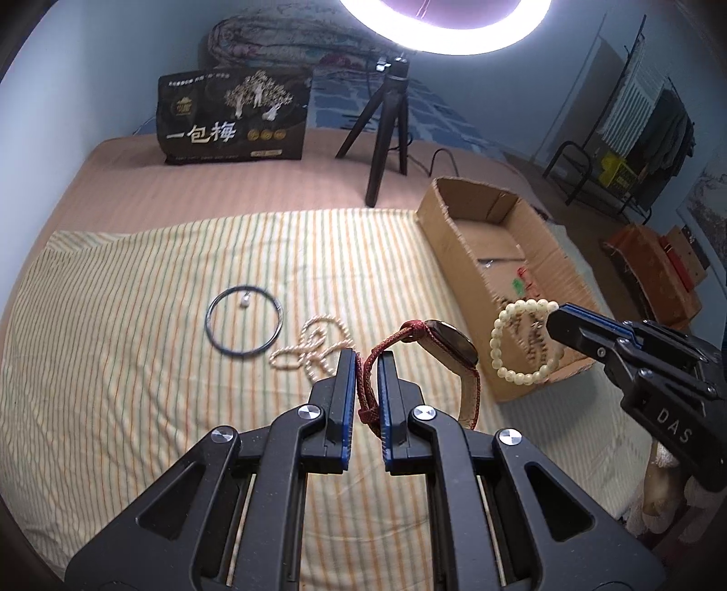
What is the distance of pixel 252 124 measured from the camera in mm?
331

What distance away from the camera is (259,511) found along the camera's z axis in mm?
42

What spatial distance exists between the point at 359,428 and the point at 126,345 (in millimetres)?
217

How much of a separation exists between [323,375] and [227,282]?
125 mm

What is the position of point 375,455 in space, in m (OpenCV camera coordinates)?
(0.009, 0.128, 0.185)

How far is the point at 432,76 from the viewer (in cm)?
128.0

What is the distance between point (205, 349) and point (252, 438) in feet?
0.530

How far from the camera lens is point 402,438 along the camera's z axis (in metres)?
0.073

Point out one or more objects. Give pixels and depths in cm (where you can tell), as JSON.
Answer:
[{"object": "watch", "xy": [448, 346], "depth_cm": 11.9}, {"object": "pearl necklace", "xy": [314, 348]}, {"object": "dark bangle", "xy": [246, 325]}, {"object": "striped cloth", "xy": [114, 364]}]

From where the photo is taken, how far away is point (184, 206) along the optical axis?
0.954 feet

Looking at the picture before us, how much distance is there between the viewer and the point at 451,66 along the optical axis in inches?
48.01

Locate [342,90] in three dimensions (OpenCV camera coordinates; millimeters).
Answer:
(-70, -645, 754)

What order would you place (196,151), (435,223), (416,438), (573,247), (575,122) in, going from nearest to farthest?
(416,438)
(435,223)
(196,151)
(573,247)
(575,122)

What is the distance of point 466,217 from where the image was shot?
0.377m

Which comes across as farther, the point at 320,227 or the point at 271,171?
the point at 271,171

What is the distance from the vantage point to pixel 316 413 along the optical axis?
79mm

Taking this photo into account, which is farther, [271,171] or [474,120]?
[474,120]

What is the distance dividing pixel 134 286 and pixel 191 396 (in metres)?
0.134
